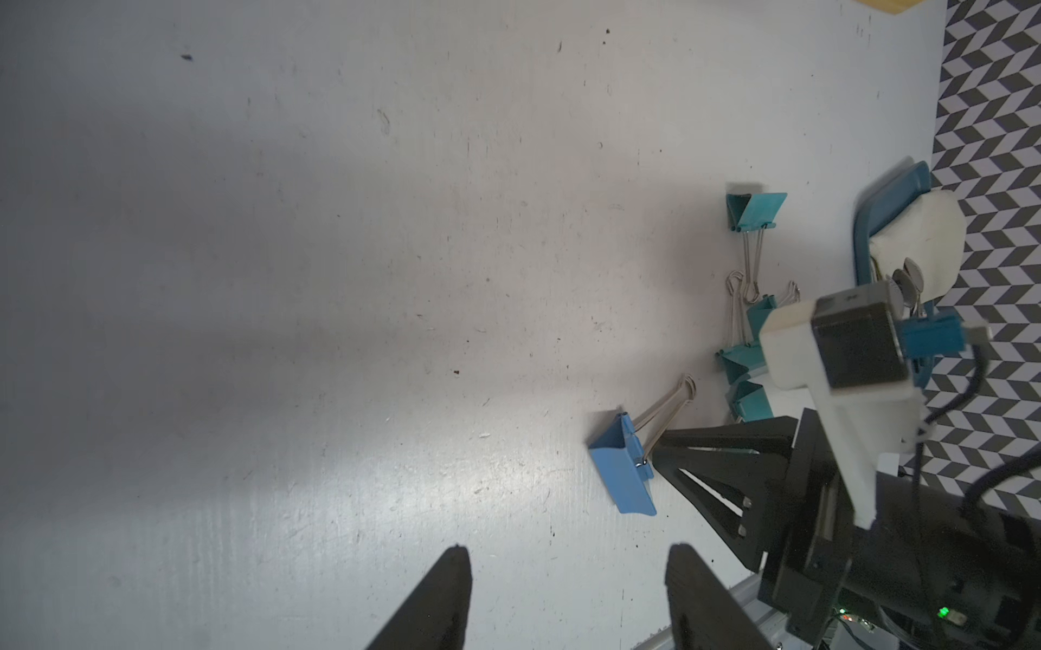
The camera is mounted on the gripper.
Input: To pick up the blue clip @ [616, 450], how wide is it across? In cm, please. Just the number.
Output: 2.7
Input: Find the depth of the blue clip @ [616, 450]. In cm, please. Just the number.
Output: 21.0
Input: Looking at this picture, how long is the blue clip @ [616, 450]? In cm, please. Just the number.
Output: 5.5
